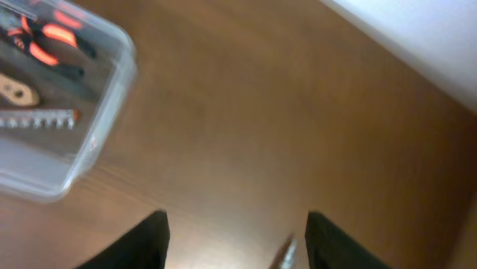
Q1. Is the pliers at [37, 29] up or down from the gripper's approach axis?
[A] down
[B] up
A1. B

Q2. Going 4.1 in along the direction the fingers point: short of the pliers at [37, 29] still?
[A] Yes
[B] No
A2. A

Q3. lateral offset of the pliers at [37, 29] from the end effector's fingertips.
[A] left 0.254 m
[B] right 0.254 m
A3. A

